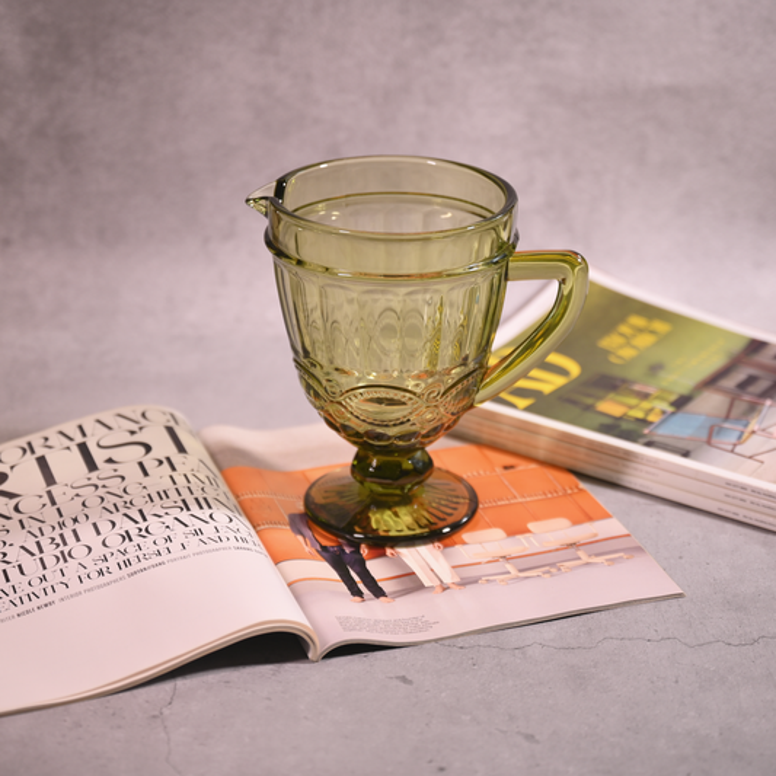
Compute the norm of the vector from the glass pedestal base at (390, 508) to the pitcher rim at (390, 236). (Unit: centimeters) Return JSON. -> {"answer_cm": 17.0}
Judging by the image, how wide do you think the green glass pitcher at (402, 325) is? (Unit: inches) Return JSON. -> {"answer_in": 7.4}
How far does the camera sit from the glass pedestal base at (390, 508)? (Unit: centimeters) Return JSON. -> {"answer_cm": 74.9}
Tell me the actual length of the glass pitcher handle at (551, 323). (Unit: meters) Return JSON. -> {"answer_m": 0.089}
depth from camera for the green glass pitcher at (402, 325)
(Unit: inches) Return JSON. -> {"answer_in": 26.4}
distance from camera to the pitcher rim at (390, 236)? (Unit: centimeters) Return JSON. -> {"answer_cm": 64.0}
